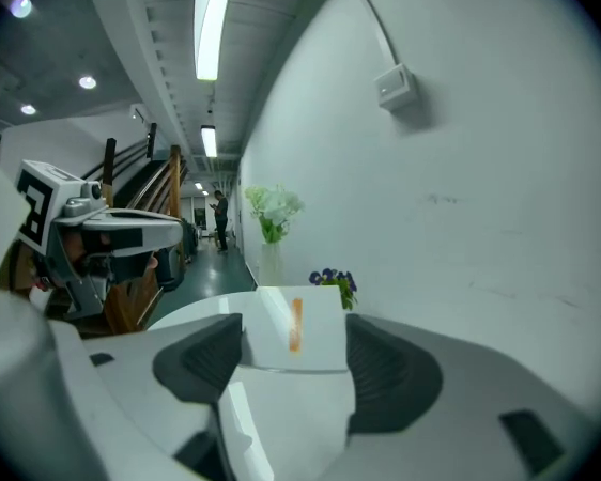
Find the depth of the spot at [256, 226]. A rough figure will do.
Somewhere near 1.9 metres.

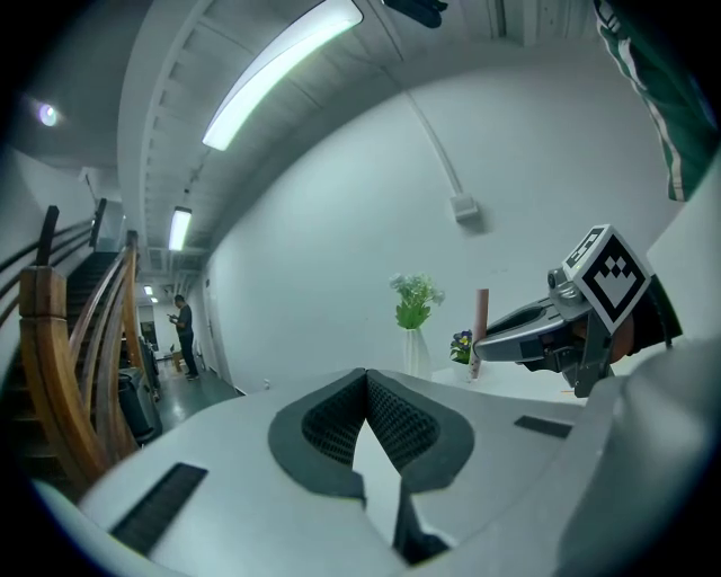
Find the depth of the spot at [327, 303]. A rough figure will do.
Somewhere near 0.9 metres.

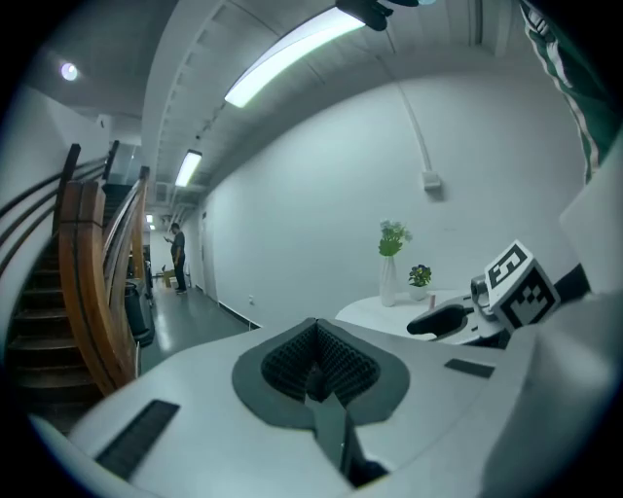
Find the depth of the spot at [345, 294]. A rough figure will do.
Somewhere near 1.0 metres.

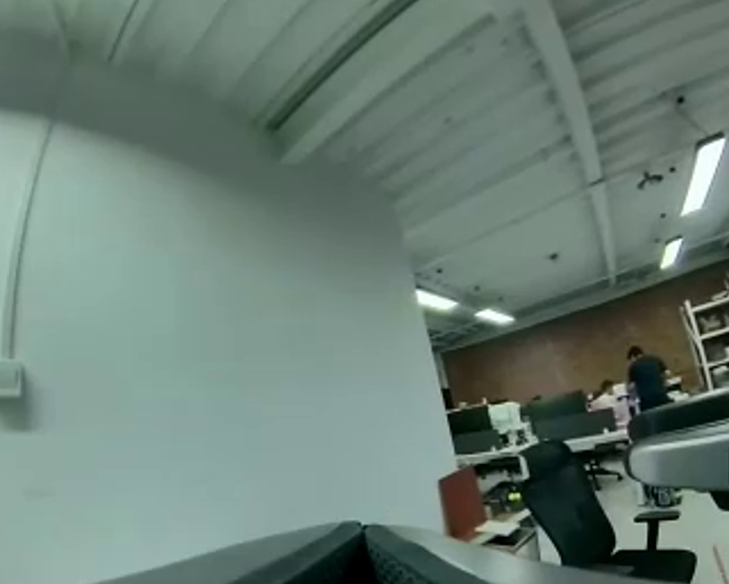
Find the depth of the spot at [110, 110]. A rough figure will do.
Somewhere near 1.0 metres.

